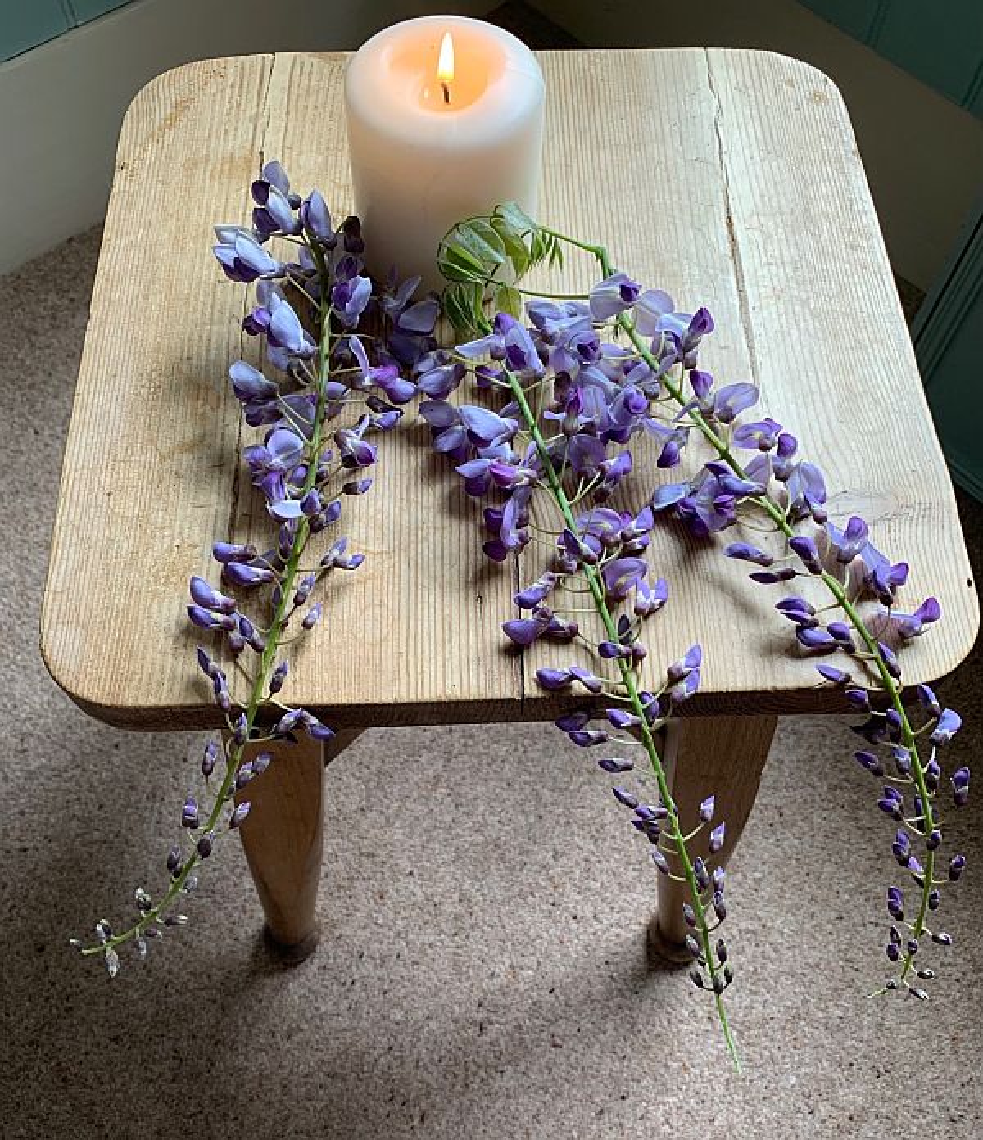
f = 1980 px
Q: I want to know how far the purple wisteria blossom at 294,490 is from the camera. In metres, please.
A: 0.73 m
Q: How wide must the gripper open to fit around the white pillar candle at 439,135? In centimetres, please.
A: 8 cm
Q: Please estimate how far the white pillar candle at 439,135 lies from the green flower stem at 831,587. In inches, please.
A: 9 in
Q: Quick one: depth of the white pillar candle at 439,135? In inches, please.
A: 29 in
